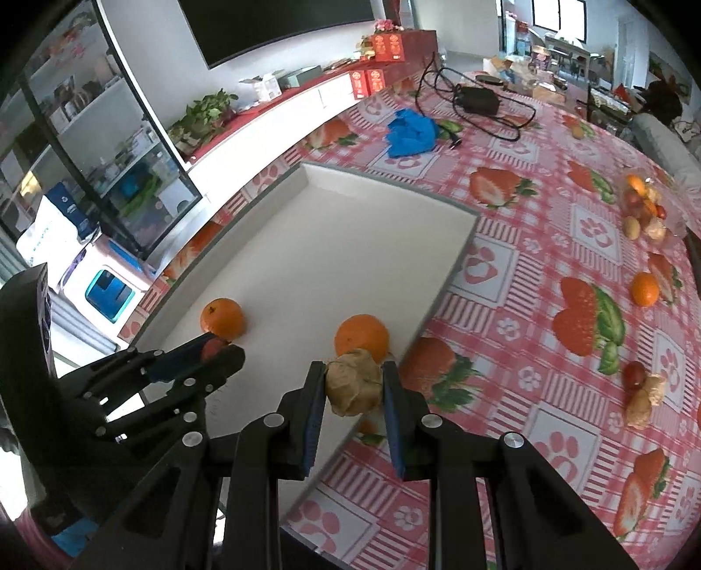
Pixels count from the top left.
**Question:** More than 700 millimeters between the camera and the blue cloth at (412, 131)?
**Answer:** no

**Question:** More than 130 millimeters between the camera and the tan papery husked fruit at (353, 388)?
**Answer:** no

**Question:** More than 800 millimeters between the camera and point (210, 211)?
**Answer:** yes

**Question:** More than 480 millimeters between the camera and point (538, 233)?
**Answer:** no

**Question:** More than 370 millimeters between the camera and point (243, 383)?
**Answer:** no

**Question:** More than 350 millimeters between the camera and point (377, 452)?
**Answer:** no

